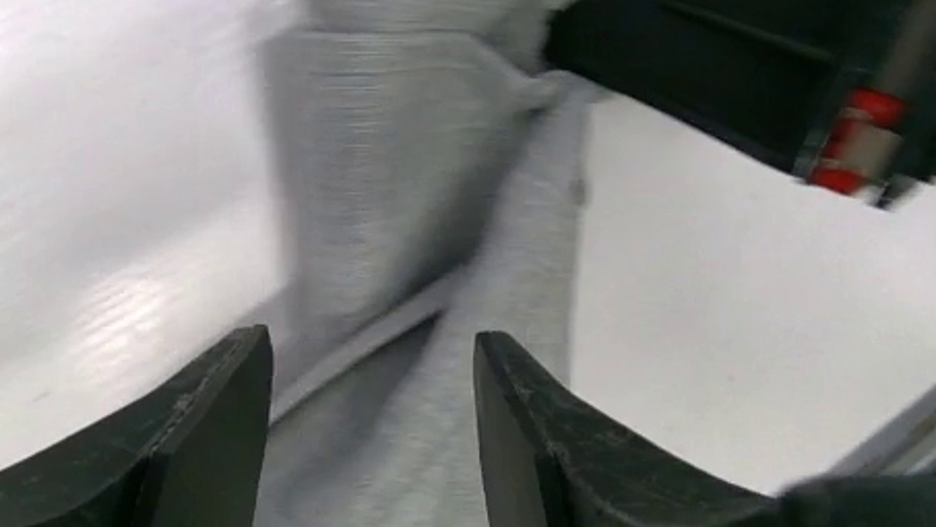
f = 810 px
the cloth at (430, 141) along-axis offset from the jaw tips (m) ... 0.078
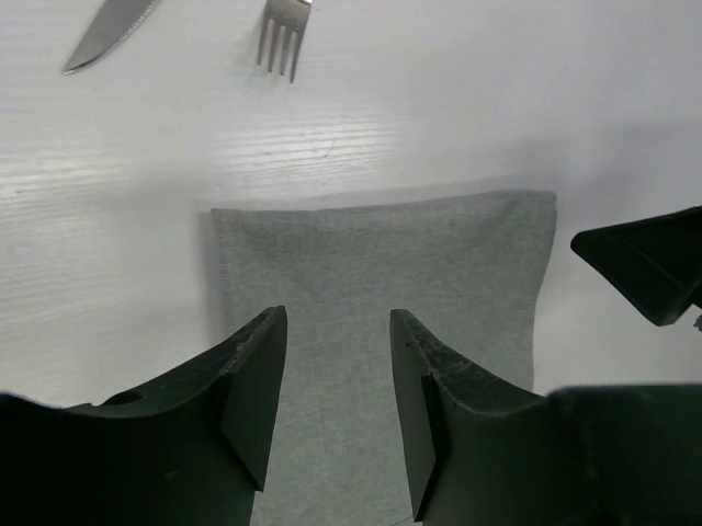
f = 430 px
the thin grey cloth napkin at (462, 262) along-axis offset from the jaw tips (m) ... 0.123
